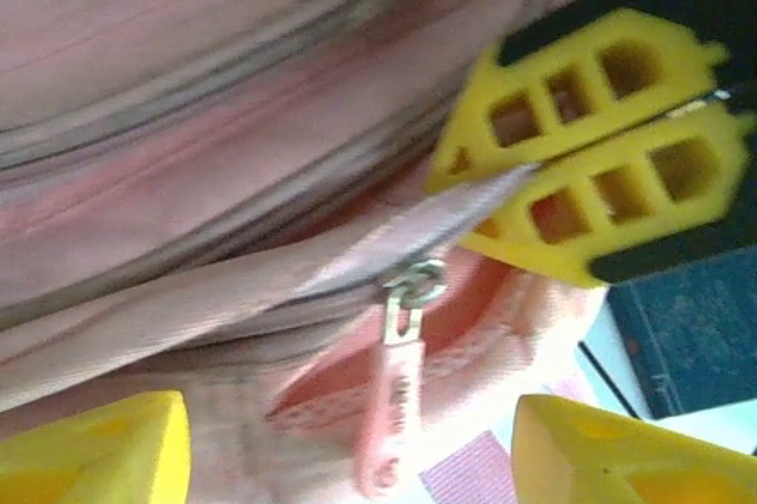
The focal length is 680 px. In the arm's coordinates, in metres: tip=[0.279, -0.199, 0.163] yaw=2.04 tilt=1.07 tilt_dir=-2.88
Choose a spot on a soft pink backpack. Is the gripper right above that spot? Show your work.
Soft pink backpack: at (146, 178)
Spot straight below the gripper: (269, 474)
Error right in the image ≈ -0.031 m
Error up in the image ≈ 0.062 m
Image right, in the arm's axes = (cos(yaw), sin(yaw)) = (cos(2.04), sin(2.04)) = (-0.452, 0.892)
Image up, in the arm's axes = (-sin(yaw), cos(yaw)) = (-0.892, -0.452)
Move = error right × image right + error up × image up = -0.031 × (-0.452, 0.892) + 0.062 × (-0.892, -0.452) = (-0.041, -0.056) m
New position = tip + move = (0.279, -0.199) + (-0.041, -0.056) = (0.238, -0.255) m
Distance to move = √((-0.041)² + (-0.056)²) = 0.069 m
Lined up (within 0.02 m)? 0.069 ≥ 0.02, so no
